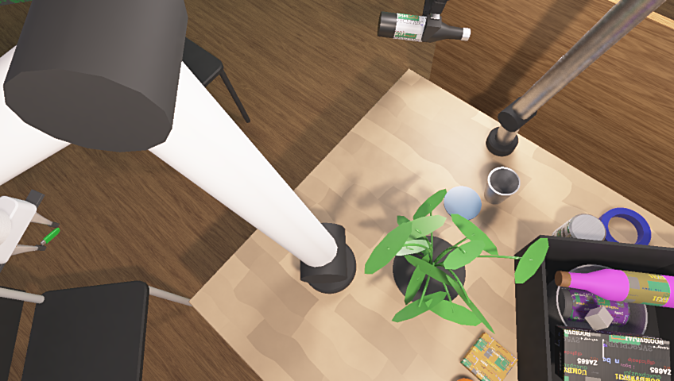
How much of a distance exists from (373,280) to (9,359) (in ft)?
4.120

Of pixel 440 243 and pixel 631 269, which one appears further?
pixel 631 269

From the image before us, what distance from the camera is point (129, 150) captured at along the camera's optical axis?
1.053 ft

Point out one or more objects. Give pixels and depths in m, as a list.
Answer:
- cup [501,185]: 1.014 m
- box [488,359]: 0.857 m
- bottle [622,286]: 0.764 m

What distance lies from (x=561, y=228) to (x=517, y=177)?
148 mm

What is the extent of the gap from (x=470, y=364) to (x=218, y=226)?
57.83 inches

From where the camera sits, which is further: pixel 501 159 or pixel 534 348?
pixel 501 159

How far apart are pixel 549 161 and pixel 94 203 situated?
7.010 feet

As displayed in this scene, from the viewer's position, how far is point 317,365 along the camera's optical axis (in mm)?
911

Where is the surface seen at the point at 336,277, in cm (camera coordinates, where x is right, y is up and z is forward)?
(-0.1, -18.1, 83.9)

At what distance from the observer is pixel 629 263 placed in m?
0.881

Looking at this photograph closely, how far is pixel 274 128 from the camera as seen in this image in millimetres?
2210

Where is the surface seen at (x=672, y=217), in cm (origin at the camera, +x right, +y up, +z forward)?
(95.9, -7.6, 115.5)

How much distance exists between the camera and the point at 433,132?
1112 millimetres

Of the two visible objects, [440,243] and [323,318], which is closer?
[440,243]

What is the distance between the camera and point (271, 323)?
95.7 centimetres

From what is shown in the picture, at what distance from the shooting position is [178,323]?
72.90 inches

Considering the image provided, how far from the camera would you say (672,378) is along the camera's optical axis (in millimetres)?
817
